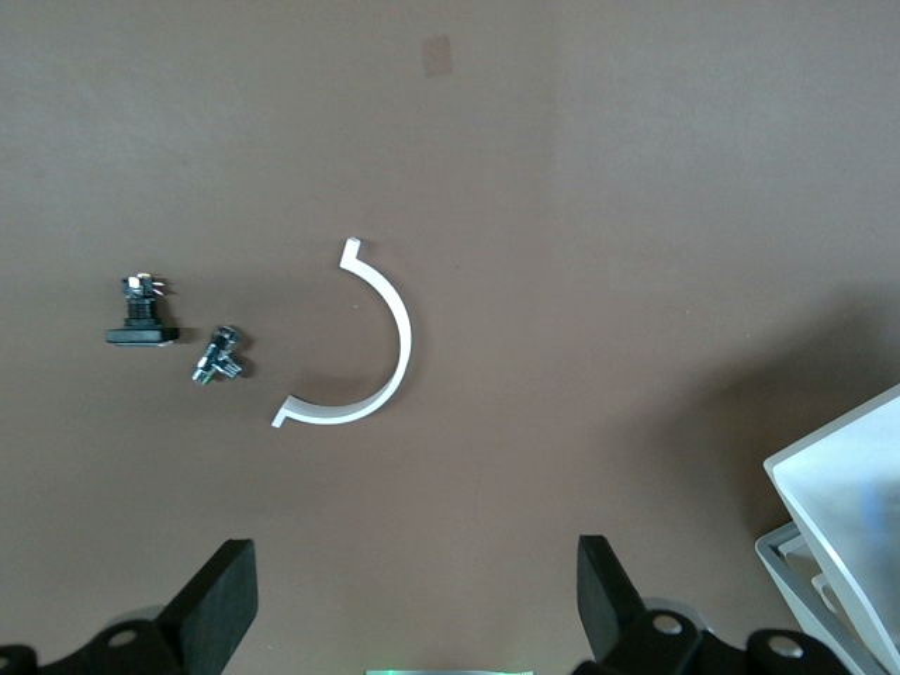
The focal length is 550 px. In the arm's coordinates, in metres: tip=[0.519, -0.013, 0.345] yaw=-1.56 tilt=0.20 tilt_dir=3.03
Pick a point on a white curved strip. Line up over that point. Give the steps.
White curved strip: pixel (296, 408)
Going straight down, the gripper lands at: (451, 301)
Error right in the picture ~ -0.153 m
Error up in the picture ~ -0.101 m
Picture right, in the arm's axes = (cos(yaw), sin(yaw)) = (cos(-1.56), sin(-1.56)) = (0.011, -1.000)
Picture up, in the arm's axes = (-sin(yaw), cos(yaw)) = (1.000, 0.011)
Move = error right * picture right + error up * picture up = -0.153 * (0.011, -1.000) + (-0.101) * (1.000, 0.011) = (-0.103, 0.152) m
Goal = tip + move = (0.519, -0.013) + (-0.103, 0.152) = (0.416, 0.139) m
Distance to move = sqrt((-0.103)**2 + 0.152**2) = 0.184 m
Lined up already (within 0.02 m)? 0.184 >= 0.02, so no
